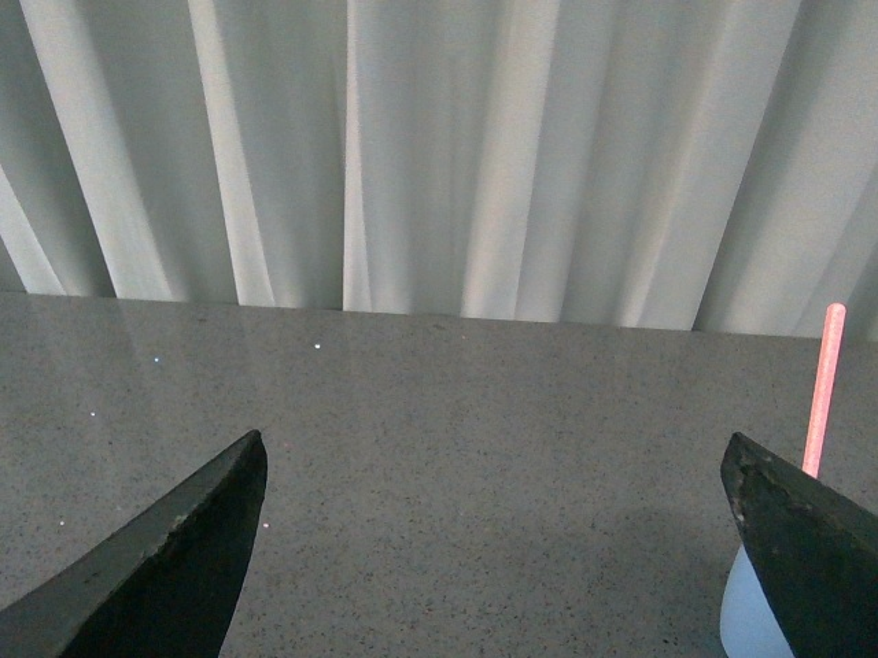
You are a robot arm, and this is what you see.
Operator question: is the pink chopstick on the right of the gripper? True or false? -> True.
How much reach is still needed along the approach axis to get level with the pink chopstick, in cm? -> 19.2 centimeters.
